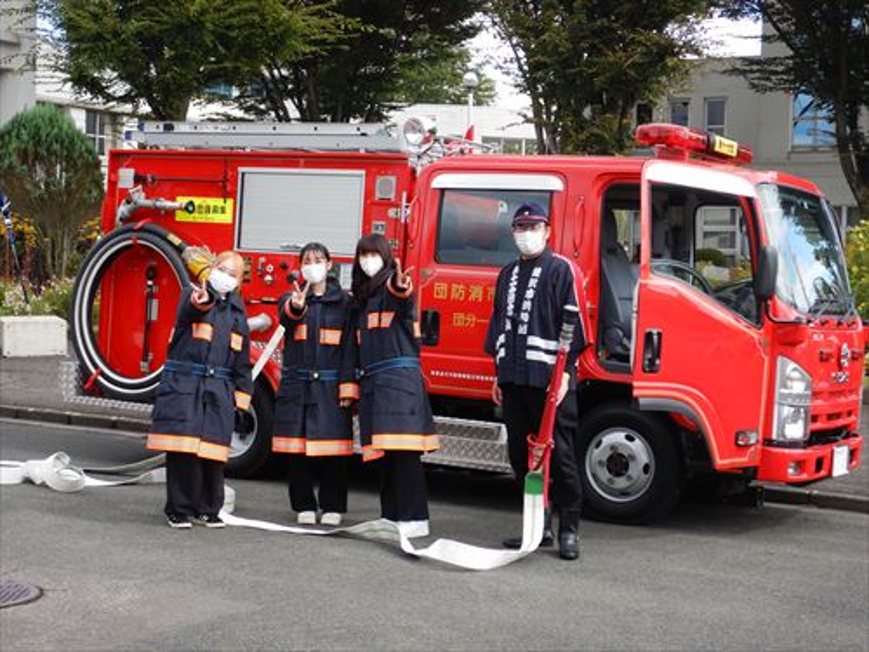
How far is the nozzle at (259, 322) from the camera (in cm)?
1020.0
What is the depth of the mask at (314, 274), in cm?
827.0
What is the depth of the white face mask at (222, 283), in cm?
808.0
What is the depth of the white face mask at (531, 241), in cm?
780.0
